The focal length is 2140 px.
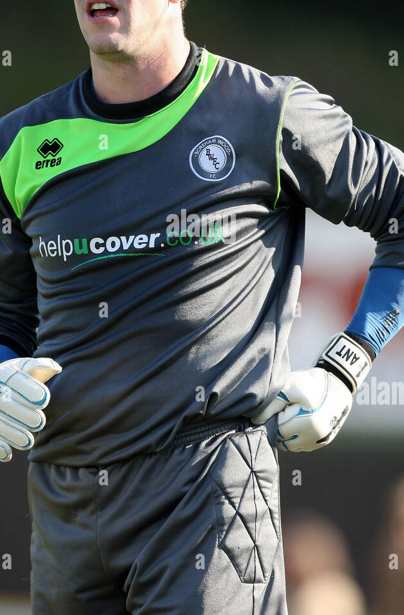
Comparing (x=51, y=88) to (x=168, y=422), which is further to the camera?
(x=51, y=88)

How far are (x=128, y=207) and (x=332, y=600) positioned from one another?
3288mm

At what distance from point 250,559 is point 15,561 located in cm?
327

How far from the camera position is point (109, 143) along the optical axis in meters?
3.89

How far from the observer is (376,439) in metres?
6.88

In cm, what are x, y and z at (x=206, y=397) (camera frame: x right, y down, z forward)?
(1, 15, 361)

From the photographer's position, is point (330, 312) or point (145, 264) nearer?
point (145, 264)

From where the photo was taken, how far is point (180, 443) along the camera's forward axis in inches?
143

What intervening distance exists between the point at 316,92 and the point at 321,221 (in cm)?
296

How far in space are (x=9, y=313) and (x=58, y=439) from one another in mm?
524

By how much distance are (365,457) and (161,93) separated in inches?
125

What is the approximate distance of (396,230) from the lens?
4.13 m

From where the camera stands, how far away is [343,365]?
4.09 metres

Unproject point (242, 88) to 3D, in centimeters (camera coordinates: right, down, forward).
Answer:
(7, -40, 393)

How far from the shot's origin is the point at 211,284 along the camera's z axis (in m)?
3.72

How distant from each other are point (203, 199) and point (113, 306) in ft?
0.81

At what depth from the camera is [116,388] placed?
366 cm

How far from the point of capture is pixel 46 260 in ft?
12.8

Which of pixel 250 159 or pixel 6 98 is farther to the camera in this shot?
pixel 6 98

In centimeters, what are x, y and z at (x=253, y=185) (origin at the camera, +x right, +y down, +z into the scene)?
(9, -22, 382)

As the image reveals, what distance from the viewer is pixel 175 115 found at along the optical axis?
389cm
